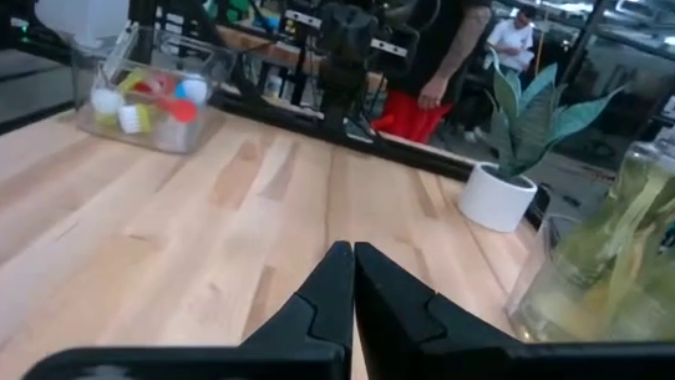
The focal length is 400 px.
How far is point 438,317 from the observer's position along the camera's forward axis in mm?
67

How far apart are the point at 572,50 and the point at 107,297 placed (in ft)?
16.26

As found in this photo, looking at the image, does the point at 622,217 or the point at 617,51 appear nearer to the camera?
the point at 622,217

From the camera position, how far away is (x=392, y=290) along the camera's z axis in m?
0.08

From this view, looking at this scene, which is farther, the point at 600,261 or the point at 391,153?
the point at 391,153

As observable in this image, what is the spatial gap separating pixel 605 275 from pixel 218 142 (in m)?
0.49

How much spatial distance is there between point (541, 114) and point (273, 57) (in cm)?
143.9

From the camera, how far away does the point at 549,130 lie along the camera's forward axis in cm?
55.5

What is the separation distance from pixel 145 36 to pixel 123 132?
0.26 metres

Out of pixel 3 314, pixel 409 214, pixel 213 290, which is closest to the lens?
pixel 3 314

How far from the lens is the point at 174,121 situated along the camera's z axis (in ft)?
1.63

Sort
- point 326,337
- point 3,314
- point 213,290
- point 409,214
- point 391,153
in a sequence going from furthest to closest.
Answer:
point 391,153, point 409,214, point 213,290, point 3,314, point 326,337

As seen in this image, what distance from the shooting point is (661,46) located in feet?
13.79

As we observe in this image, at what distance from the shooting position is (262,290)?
1.120 ft

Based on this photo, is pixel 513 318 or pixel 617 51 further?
pixel 617 51

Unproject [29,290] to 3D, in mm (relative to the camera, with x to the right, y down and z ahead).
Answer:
(-212, 69, 268)

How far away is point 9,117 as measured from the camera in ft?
1.52

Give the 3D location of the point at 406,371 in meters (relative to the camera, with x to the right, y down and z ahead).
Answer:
(0.011, 0.029, 0.065)

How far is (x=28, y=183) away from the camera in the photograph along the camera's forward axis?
14.56 inches

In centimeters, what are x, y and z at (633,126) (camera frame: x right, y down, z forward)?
(319.2, -68.5, 445.8)

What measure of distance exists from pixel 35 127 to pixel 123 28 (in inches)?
10.40

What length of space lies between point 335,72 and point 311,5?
0.523ft

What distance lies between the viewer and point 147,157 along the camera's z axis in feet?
1.59
